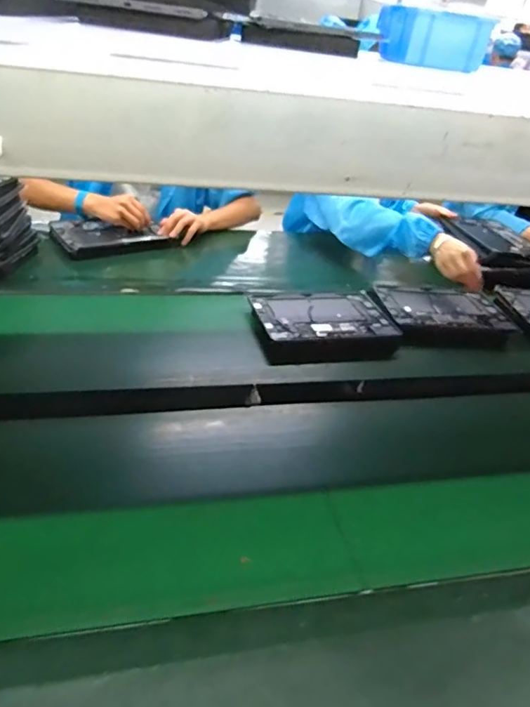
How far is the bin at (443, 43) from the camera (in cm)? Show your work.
Edges: (377, 26), (490, 41)
True size ≈ 15.7 cm
Size in pixels = √((490 − 377)² + (41 − 26)²) = 114 px
Focal length ≈ 510 px
Distance from the camera = focal length × true size ÷ size in pixels = 510 × 15.7 ÷ 114 = 70.2 cm
